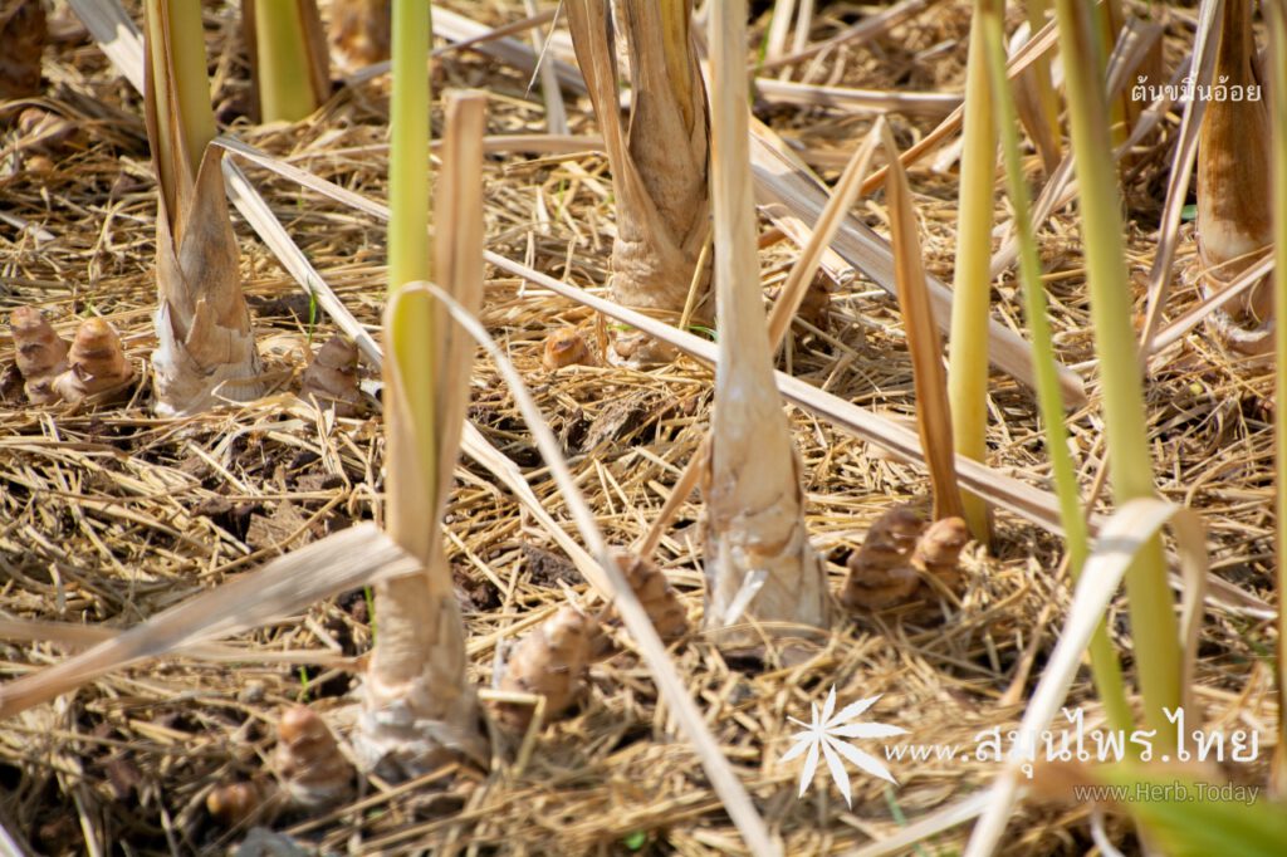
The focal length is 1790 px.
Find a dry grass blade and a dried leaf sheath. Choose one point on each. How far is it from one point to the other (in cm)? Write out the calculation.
Dry grass blade: at (923, 343), depth: about 78.0 cm
Dried leaf sheath: at (415, 507), depth: about 69.7 cm
Offset across the image: about 22.1 cm
Depth offset = 78.0 - 69.7 = 8.3 cm
Distance = sqrt(offset across the image^2 + depth offset^2) = sqrt(22.1^2 + 8.3^2) = 23.6 cm
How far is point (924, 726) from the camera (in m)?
0.75
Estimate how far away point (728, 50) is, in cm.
71.3
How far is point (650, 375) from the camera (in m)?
1.02
